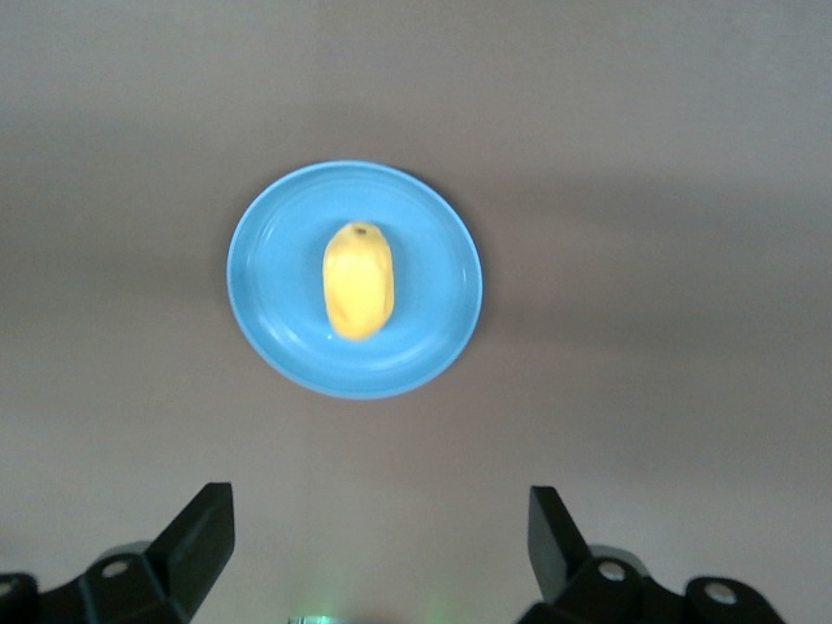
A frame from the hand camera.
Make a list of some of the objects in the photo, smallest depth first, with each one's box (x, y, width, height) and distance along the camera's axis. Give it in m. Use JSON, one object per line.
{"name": "yellow mango", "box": [322, 221, 72, 120], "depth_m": 0.350}
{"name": "blue plate", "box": [228, 161, 254, 238], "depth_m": 0.408}

